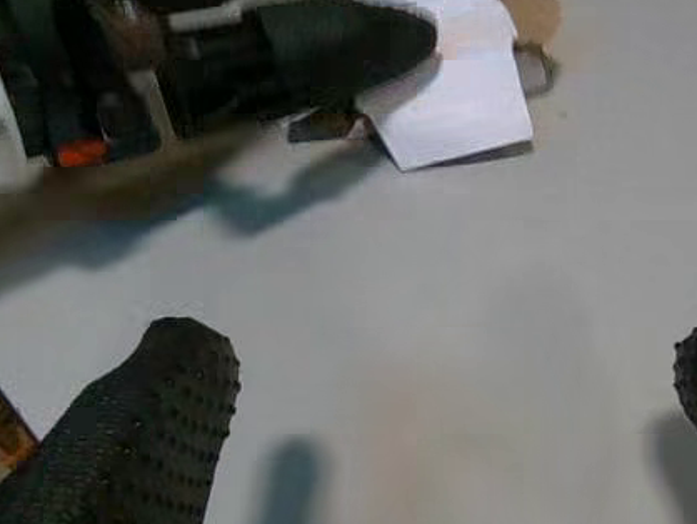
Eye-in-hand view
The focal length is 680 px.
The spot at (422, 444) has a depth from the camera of 0.129m.
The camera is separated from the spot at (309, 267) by 0.170m.
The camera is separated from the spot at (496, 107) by 0.181m.
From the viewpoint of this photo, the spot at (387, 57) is 0.178m away.
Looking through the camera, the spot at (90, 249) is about 0.188m away.
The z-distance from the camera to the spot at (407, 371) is 0.142m.
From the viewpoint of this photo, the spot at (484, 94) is 0.182m away.
